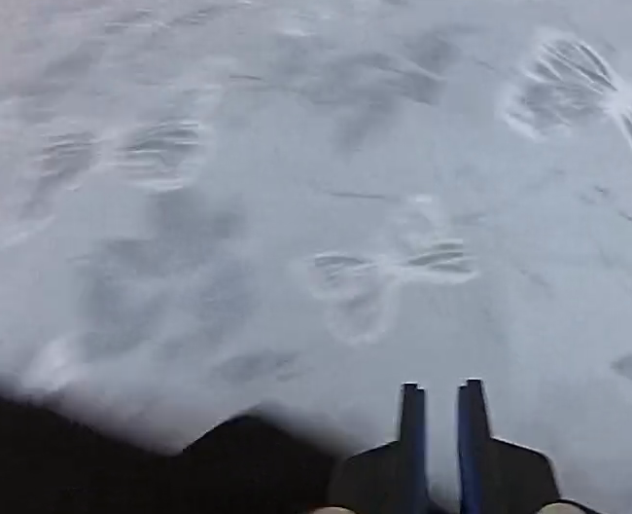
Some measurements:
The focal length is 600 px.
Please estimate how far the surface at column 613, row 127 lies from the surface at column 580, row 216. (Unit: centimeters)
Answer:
roughly 6.5 cm
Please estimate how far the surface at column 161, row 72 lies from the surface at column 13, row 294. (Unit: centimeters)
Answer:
roughly 19.5 cm
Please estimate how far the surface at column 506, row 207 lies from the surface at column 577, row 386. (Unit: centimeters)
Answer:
roughly 8.7 cm
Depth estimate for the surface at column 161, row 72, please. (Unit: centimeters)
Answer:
roughly 40.3 cm
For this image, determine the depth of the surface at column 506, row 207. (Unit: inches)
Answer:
roughly 9.3 in
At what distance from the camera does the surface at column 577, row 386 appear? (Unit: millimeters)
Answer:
roughly 177 mm
